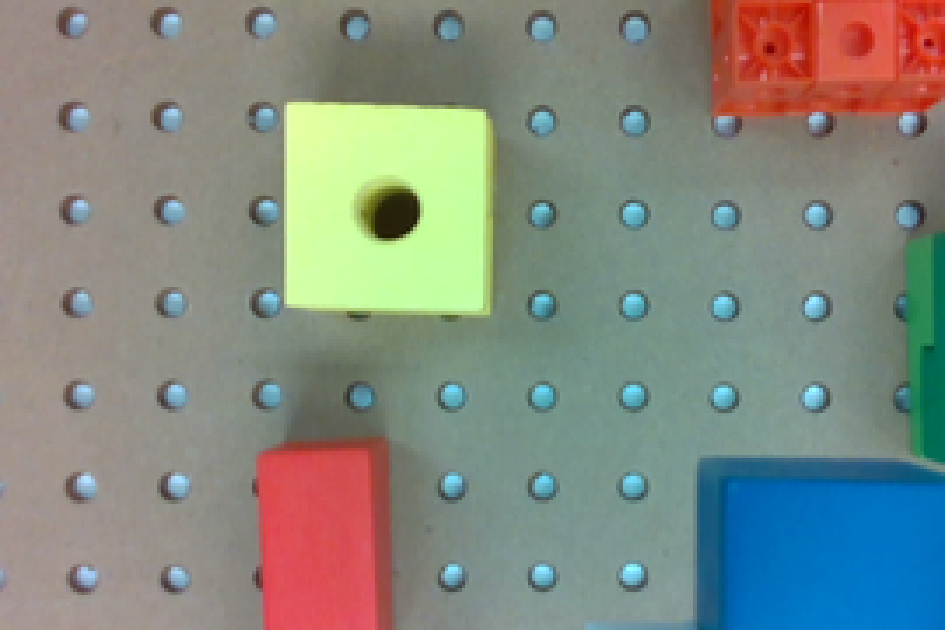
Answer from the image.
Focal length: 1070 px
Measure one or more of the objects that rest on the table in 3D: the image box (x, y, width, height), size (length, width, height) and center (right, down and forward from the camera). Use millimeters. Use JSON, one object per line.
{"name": "red rectangular block", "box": [714, 0, 102, 116], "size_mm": [22, 21, 39], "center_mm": [72, -64, 276]}
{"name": "yellow block", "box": [284, 102, 210, 213], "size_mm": [51, 50, 32], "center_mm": [-19, -25, 284]}

